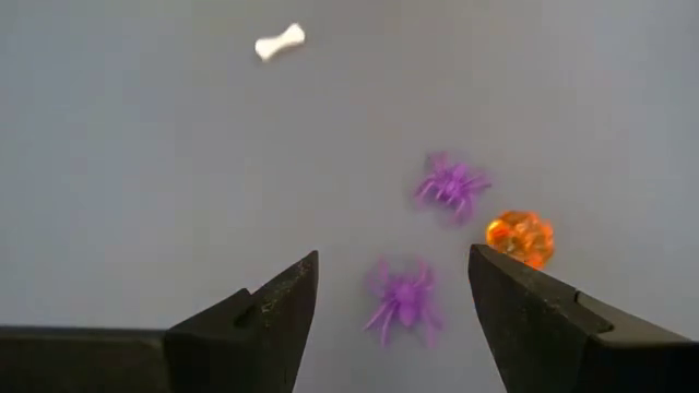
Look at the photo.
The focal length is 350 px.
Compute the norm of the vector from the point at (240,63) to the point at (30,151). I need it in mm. 102mm
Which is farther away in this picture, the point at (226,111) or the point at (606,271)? the point at (226,111)
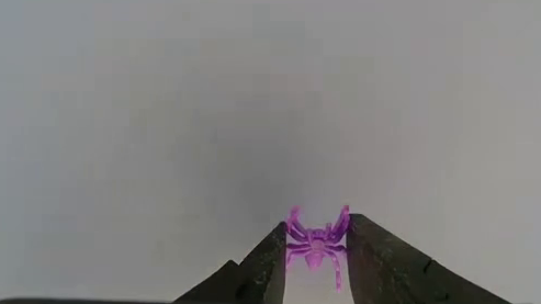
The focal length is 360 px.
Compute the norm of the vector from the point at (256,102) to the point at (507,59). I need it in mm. 99mm
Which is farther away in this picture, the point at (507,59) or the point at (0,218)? the point at (507,59)
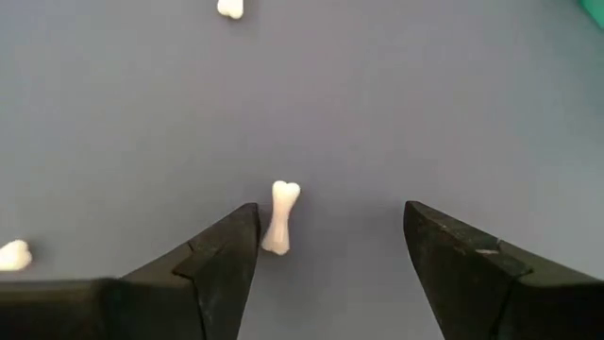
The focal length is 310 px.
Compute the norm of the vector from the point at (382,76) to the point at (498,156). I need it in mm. 54mm
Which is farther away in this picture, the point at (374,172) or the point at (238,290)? the point at (374,172)
